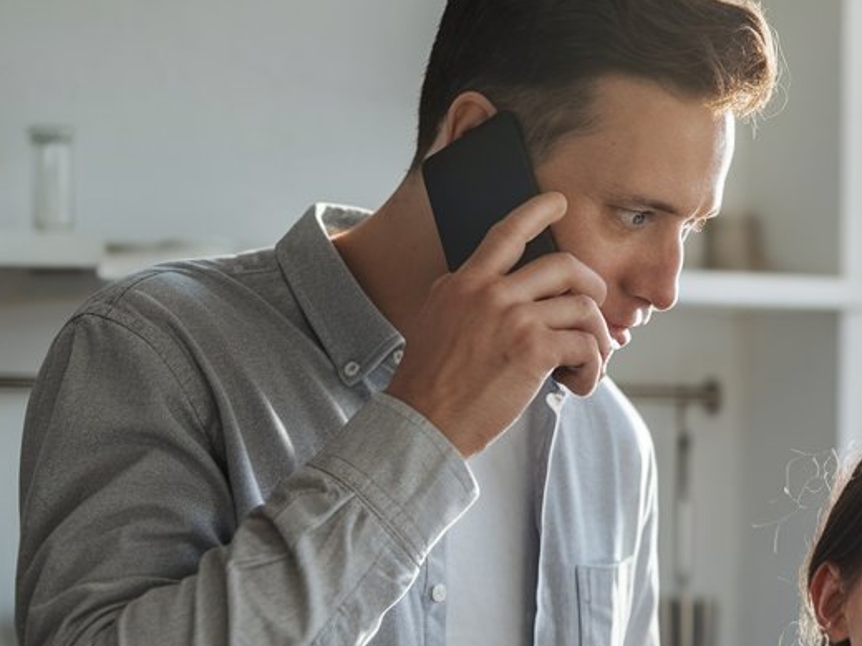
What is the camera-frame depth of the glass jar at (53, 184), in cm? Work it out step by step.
Opposite edges: (50, 124), (50, 232)
Physical size across the line of sight ≈ 13.7 cm
Size in pixels = 232 − 124 = 108 px
Focal length ≈ 2170 px
Distance = focal length × physical size / size in pixels = 2170 × 13.7 / 108 = 275.3 cm
